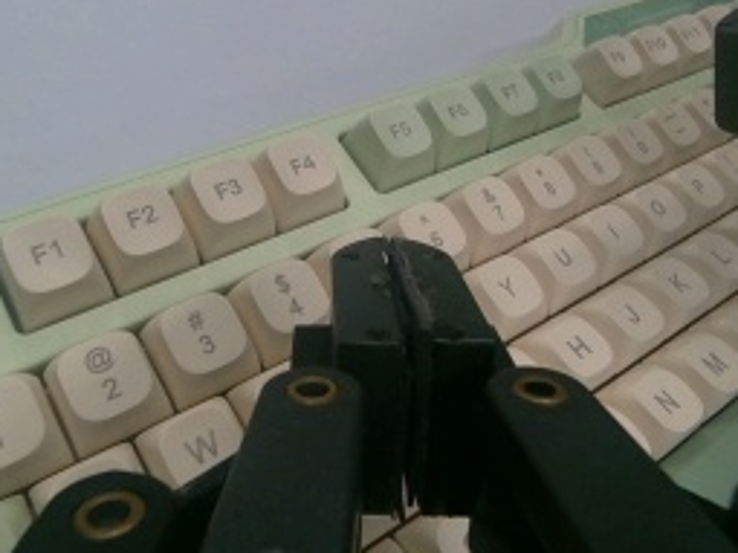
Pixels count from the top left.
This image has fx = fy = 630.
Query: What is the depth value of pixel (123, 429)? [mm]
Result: 104 mm
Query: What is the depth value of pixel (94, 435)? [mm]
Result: 102 mm
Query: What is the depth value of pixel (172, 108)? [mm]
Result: 193 mm
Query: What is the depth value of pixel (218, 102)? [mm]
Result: 199 mm
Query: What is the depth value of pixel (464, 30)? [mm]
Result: 255 mm
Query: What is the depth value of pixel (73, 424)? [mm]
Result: 101 mm
